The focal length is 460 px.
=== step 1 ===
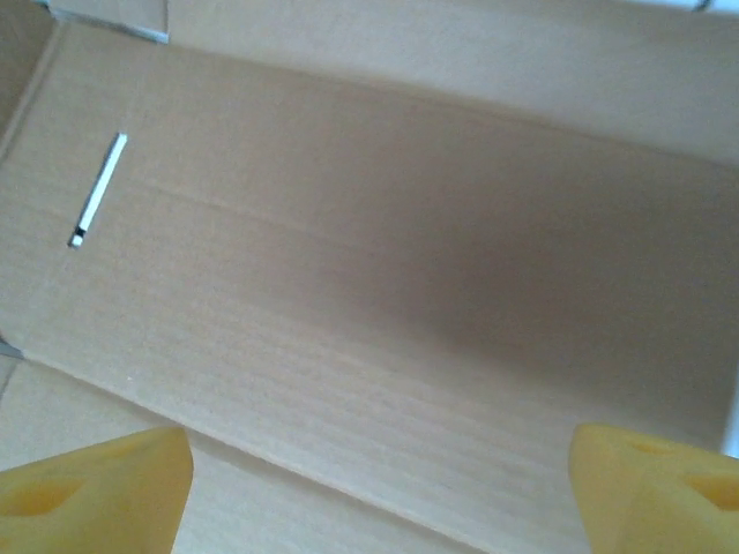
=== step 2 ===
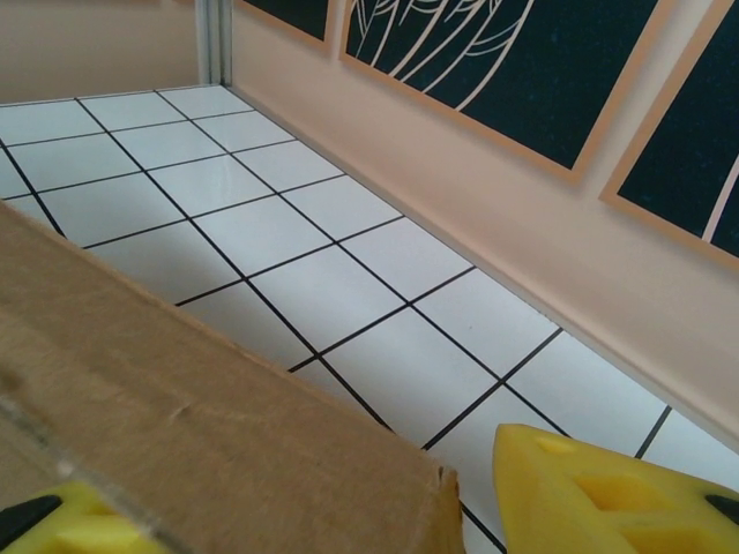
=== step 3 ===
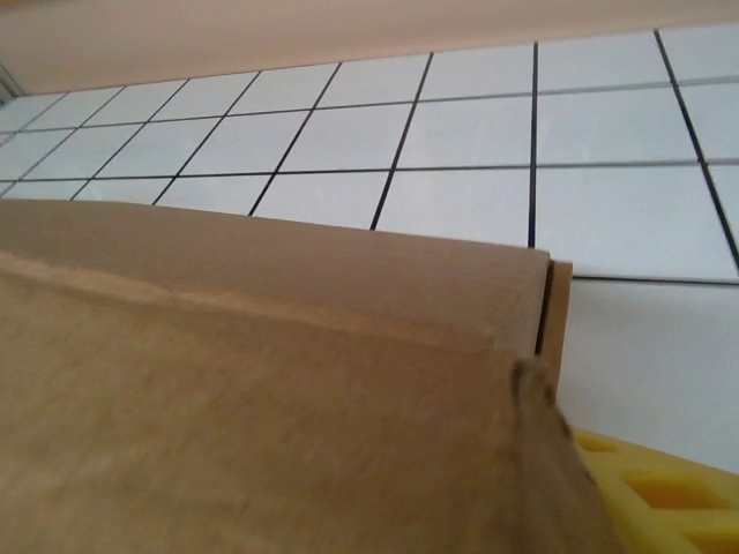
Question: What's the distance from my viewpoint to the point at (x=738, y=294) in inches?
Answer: ~8.5 inches

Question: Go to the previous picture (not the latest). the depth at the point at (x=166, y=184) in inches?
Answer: ~18.4 inches

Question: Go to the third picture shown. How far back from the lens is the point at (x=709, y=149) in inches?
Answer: ~11.3 inches

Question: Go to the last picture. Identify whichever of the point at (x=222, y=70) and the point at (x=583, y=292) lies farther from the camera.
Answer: The point at (x=222, y=70)

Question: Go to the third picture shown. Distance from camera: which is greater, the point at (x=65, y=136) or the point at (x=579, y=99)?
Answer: The point at (x=65, y=136)

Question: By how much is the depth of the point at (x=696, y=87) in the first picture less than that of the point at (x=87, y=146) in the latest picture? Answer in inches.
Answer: 12.2 inches

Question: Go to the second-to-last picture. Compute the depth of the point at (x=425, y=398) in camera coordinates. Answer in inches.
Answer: ~12.7 inches

